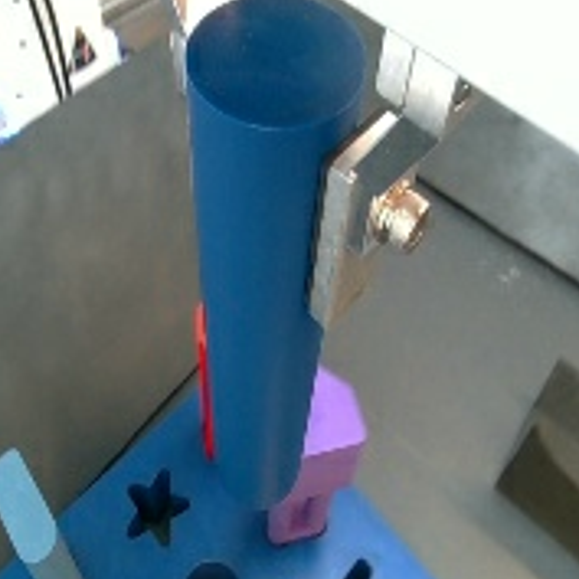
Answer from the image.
Find the depth of pixel x=505, y=351. Reply in plain English.
=> Around 525 mm.
Where along the depth axis is pixel x=188, y=53, counting from the camera? Reply in plain English.
=> 123 mm.
In terms of distance to the camera, which is greater: pixel x=564, y=557 or pixel x=50, y=63? Reply in plain English.
=> Pixel x=50, y=63, I'd say.
Looking at this photo, what's the depth of pixel x=269, y=168? Reply in plain English.
=> 117 mm.
